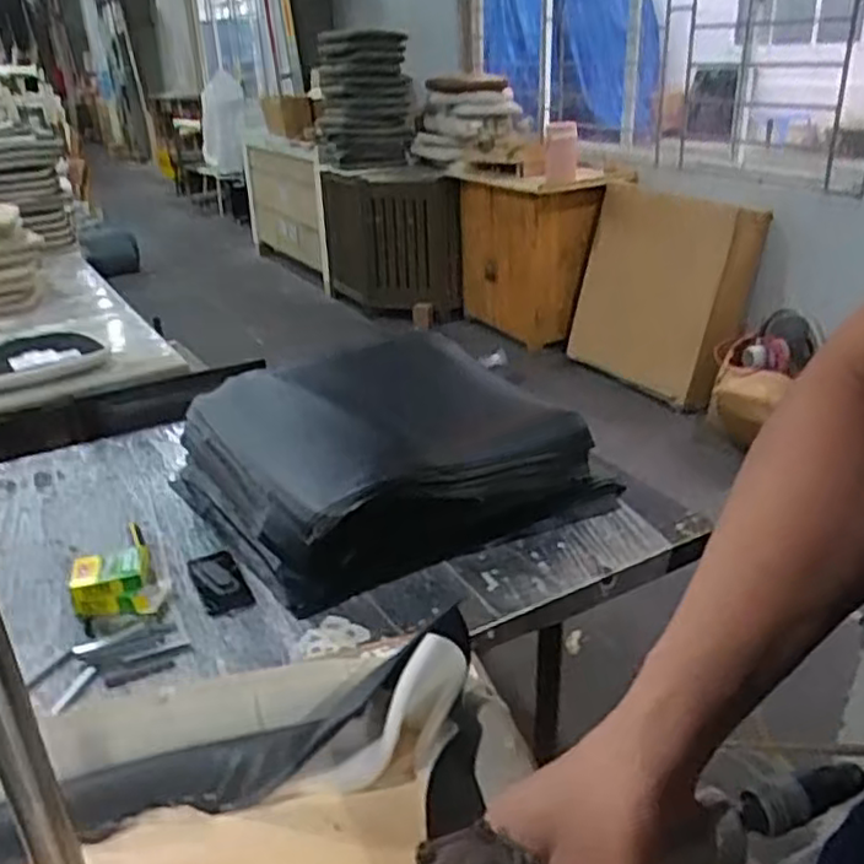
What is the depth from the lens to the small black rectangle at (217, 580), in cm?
138.7
